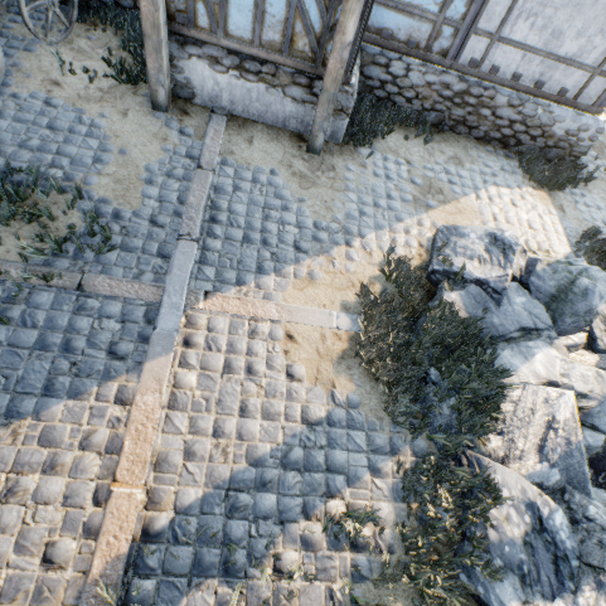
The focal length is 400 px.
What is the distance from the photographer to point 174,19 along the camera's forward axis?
6.27 m

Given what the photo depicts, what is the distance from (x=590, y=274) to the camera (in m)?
6.16

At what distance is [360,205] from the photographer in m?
6.69

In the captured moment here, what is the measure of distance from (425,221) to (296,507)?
16.2ft

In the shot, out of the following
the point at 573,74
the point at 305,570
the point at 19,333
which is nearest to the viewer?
the point at 305,570

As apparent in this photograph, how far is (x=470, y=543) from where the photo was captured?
4.07 m

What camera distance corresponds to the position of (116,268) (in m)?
5.06

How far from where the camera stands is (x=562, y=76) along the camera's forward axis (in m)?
7.63

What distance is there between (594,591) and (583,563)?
0.84 ft

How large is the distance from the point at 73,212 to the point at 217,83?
3250 mm

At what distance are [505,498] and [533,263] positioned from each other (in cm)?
336

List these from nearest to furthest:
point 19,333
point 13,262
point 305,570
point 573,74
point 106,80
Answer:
1. point 305,570
2. point 19,333
3. point 13,262
4. point 106,80
5. point 573,74

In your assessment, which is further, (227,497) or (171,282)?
(171,282)

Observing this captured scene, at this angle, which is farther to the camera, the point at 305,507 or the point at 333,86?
the point at 333,86

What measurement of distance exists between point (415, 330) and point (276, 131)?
434 centimetres

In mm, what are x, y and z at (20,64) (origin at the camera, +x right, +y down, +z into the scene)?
(-4526, -3786, 6775)

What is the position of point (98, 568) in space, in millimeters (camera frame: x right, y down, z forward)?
(-1750, 2288, 3302)

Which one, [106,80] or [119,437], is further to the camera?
[106,80]

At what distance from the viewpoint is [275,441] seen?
14.0ft

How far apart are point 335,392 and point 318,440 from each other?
0.63m

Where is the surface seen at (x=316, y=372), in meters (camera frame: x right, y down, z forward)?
(0.17, 0.86, 4.85)

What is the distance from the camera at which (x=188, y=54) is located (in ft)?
21.6

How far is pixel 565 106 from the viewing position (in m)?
7.98
